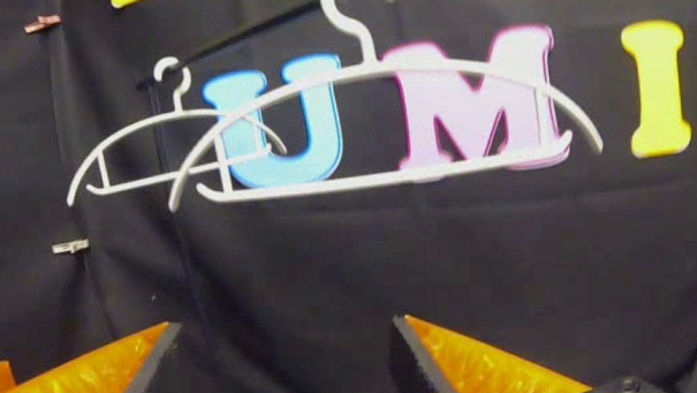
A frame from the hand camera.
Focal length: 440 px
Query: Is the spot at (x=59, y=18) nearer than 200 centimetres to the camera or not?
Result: yes
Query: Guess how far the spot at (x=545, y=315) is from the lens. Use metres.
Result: 0.821 metres
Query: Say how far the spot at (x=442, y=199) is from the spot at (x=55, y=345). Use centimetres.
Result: 109.9 centimetres
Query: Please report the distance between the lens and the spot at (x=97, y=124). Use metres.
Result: 0.939 metres
